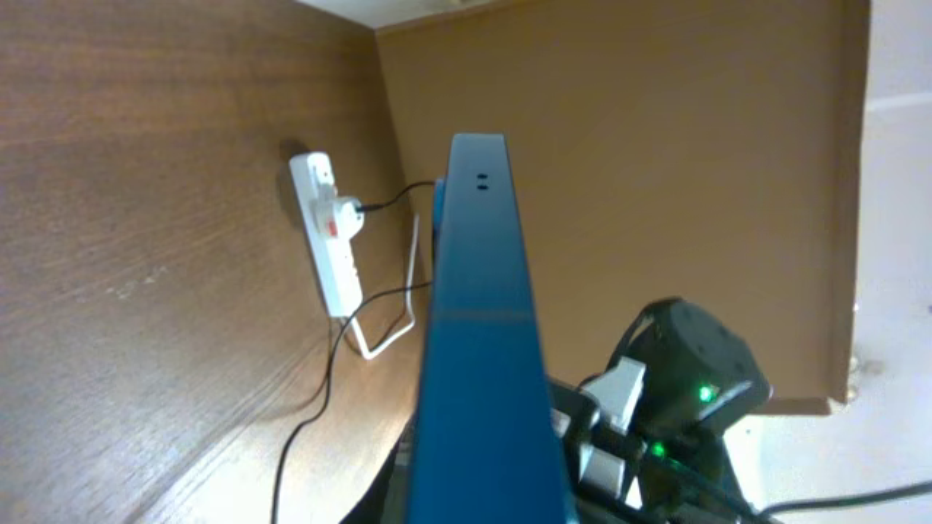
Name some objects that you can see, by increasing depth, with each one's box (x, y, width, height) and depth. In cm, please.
- brown cardboard panel: [0, 0, 422, 523], 36.5 cm
- white plug: [313, 196, 51, 44], 55.1 cm
- white power strip: [290, 153, 73, 164], 56.1 cm
- brown cardboard panel: [380, 0, 486, 399], 82.4 cm

